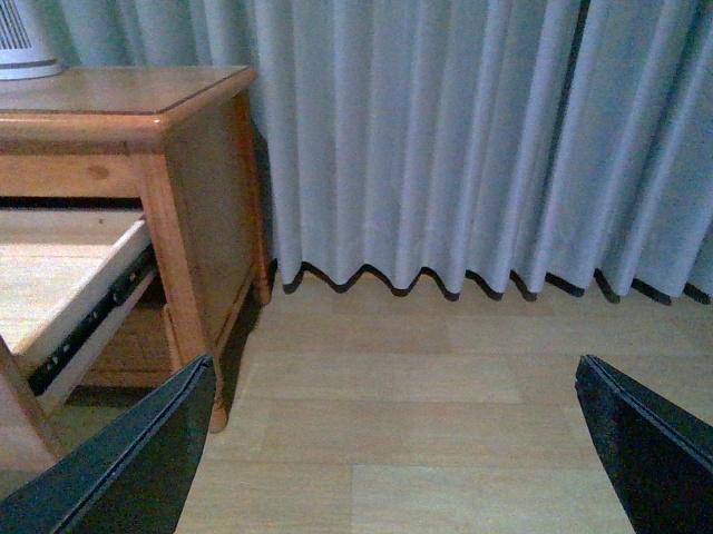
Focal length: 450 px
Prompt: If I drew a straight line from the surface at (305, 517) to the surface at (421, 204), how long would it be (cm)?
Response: about 62.3 cm

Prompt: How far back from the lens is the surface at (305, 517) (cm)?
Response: about 60.4 cm

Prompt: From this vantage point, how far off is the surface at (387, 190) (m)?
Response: about 0.934 m

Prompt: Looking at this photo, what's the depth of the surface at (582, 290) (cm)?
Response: about 108.9 cm

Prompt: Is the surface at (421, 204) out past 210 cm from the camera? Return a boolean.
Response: false

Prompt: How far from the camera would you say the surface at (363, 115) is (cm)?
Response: about 86.5 cm

